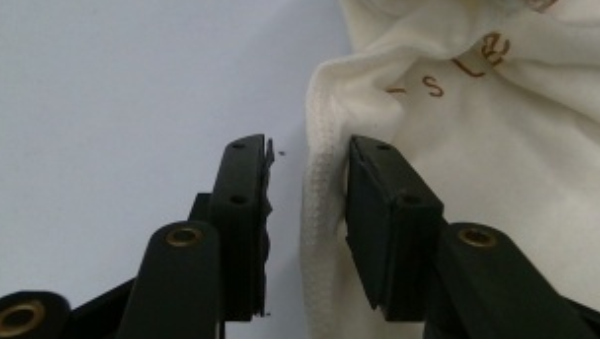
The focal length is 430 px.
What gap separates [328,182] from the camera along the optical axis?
10.8 centimetres

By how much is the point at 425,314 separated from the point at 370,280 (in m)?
0.012

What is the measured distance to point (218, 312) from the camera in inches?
2.22

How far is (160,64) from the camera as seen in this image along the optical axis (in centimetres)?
17.1

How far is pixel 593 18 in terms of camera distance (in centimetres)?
13.3

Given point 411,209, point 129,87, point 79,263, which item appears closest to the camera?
point 411,209

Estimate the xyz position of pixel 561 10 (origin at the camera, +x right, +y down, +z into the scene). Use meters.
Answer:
(0.081, -0.050, 0.136)

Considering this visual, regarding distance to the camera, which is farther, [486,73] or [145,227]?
[145,227]

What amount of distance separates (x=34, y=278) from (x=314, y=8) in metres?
0.140

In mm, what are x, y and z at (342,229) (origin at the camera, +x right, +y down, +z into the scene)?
(10, 15, 106)

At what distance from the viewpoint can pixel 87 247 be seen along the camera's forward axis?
142 millimetres

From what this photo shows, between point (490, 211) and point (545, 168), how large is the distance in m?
0.019

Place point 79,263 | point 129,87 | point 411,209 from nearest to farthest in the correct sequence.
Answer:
point 411,209
point 79,263
point 129,87

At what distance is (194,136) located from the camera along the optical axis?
0.496ft

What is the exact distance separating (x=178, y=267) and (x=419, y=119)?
0.079m

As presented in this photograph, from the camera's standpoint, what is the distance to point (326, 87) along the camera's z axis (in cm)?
11.4

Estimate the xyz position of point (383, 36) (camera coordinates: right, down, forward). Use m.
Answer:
(0.024, -0.038, 0.124)

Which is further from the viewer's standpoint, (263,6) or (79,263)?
(263,6)

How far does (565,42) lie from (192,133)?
115 millimetres

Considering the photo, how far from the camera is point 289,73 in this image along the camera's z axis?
0.501 ft

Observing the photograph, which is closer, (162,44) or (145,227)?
(145,227)

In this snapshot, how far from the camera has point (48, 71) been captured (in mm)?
187

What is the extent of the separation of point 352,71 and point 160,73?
88 millimetres
